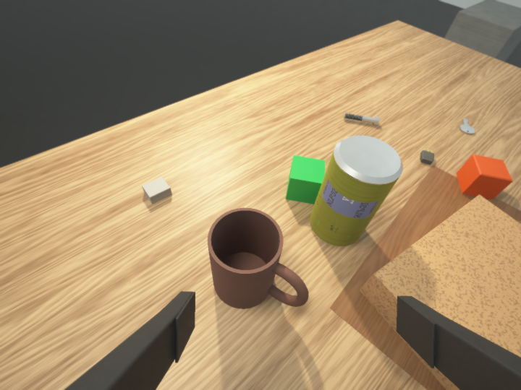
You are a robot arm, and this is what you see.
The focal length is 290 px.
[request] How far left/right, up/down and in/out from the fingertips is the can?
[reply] 7.0 cm right, then 5.8 cm up, then 13.3 cm forward
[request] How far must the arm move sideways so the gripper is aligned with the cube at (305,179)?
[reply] 3.9 cm right
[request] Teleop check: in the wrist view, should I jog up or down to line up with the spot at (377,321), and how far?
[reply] 7.7 cm down
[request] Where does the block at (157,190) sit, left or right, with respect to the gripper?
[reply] left
